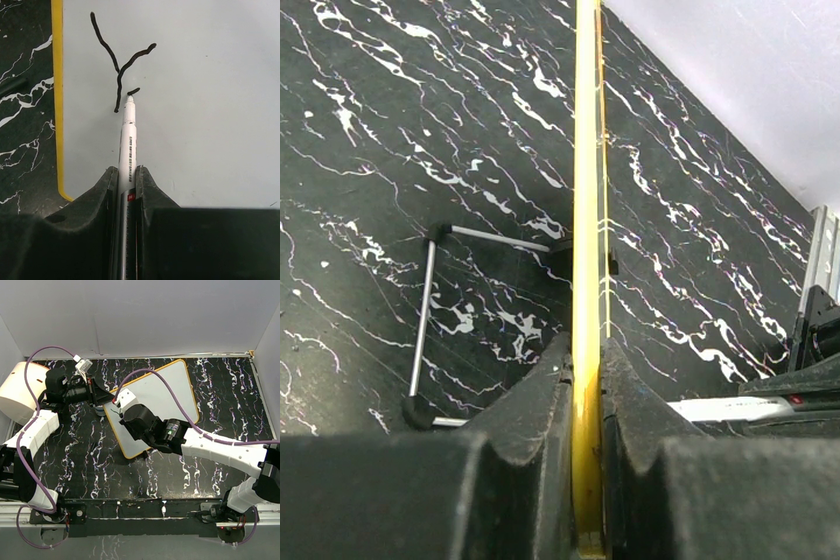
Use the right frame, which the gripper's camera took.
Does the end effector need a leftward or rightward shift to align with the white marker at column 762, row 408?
right
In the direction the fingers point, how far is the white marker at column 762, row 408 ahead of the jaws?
1.5 centimeters
